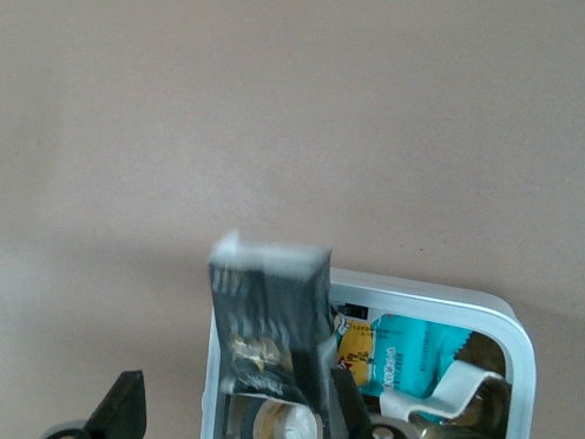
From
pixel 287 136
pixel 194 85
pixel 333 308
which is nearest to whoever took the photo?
pixel 333 308

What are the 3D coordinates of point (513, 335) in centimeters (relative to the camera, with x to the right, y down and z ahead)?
(8.7, 4.6, 18.4)

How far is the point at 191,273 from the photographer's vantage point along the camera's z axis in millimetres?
393

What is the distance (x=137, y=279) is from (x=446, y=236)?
27.1 cm

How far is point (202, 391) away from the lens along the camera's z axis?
0.382 meters

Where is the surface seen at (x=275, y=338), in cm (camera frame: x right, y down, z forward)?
(-0.8, 5.2, 19.8)

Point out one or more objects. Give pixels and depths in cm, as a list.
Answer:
- teal wrapper (416, 362): 21.1 cm
- white scrap (452, 392): 19.8 cm

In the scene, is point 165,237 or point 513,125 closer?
point 513,125

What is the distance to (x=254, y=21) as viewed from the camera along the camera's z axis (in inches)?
14.90

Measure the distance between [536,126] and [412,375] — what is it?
18.4cm

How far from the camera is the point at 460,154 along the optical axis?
312 mm

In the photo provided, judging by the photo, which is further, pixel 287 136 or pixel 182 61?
pixel 182 61

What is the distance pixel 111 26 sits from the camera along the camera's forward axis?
0.444 metres

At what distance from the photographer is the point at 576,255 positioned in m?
0.284

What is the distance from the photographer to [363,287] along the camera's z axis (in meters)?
0.209

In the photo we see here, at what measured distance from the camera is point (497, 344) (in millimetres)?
195

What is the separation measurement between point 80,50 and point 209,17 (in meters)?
0.159

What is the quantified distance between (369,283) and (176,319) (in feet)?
0.764
